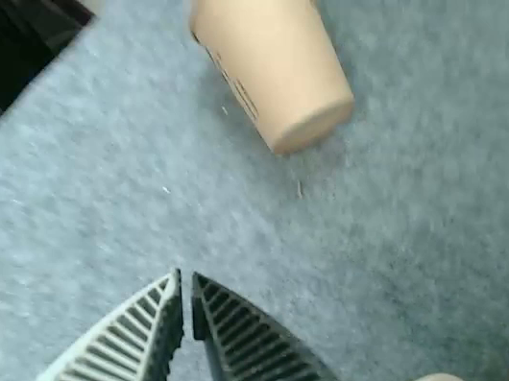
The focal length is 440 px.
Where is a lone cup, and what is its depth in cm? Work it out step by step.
Location: (272, 66)
Opposite edges: (227, 83), (327, 33)
Size in pixels = √((327 − 227)² + (83 − 33)²) = 112 px
Actual size ≈ 5.7 cm
Distance from the camera = focal length × actual size / size in pixels = 440 × 5.7 / 112 = 22.4 cm
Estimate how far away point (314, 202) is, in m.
0.258
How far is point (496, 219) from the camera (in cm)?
24.9
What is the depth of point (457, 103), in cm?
25.9
